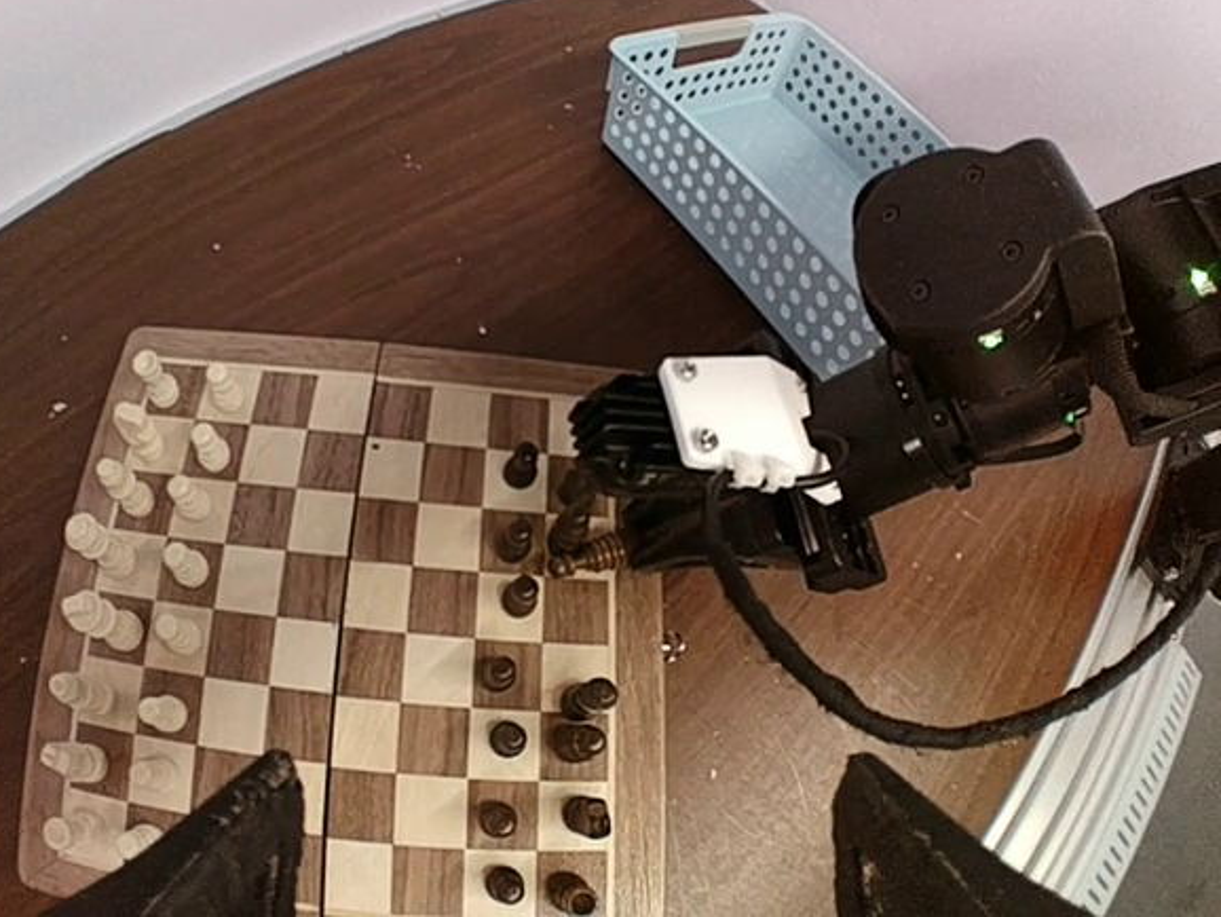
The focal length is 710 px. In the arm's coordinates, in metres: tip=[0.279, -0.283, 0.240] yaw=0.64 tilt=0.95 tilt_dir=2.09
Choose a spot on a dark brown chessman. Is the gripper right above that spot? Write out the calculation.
Dark brown chessman: pixel (571, 894)
Spot straight below the gripper: (491, 797)
Offset right in the picture ≈ 0.032 m
Offset up in the picture ≈ -0.040 m
Picture right, in the arm's axes = (cos(yaw), sin(yaw)) = (cos(0.64), sin(0.64)) = (0.802, 0.597)
Picture up, in the arm's axes = (-sin(yaw), cos(yaw)) = (-0.597, 0.802)
Move = offset right · picture right + offset up · picture up = 0.032 · (0.802, 0.597) + (-0.040) · (-0.597, 0.802) = (0.050, -0.013) m
Target = tip + move = (0.279, -0.283) + (0.050, -0.013) = (0.329, -0.296) m
Distance to move = √(0.050² + (-0.013)²) = 0.052 m
Lined up (within 0.02 m)? 0.052 ≥ 0.02, so no
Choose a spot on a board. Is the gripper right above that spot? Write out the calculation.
Board: pixel (345, 609)
Spot straight below the gripper: (491, 797)
Offset right in the picture ≈ -0.067 m
Offset up in the picture ≈ 0.077 m
Picture right, in the arm's axes = (cos(yaw), sin(yaw)) = (cos(0.64), sin(0.64)) = (0.802, 0.597)
Picture up, in the arm's axes = (-sin(yaw), cos(yaw)) = (-0.597, 0.802)
Move = offset right · picture right + offset up · picture up = -0.067 · (0.802, 0.597) + 0.077 · (-0.597, 0.802) = (-0.100, 0.022) m
Target = tip + move = (0.279, -0.283) + (-0.100, 0.022) = (0.179, -0.261) m
Distance to move = √((-0.100)² + 0.022²) = 0.102 m
Lined up (within 0.02 m)? 0.102 ≥ 0.02, so no
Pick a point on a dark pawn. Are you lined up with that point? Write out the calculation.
Dark pawn: pixel (524, 463)
Spot straight below the gripper: (491, 797)
Offset right in the picture ≈ 0.008 m
Offset up in the picture ≈ 0.145 m
Picture right, in the arm's axes = (cos(yaw), sin(yaw)) = (cos(0.64), sin(0.64)) = (0.802, 0.597)
Picture up, in the arm's axes = (-sin(yaw), cos(yaw)) = (-0.597, 0.802)
Move = offset right · picture right + offset up · picture up = 0.008 · (0.802, 0.597) + 0.145 · (-0.597, 0.802) = (-0.080, 0.121) m
Target = tip + move = (0.279, -0.283) + (-0.080, 0.121) = (0.199, -0.162) m
Distance to move = √((-0.080)² + 0.121²) = 0.145 m
Lined up (within 0.02 m)? 0.145 ≥ 0.02, so no
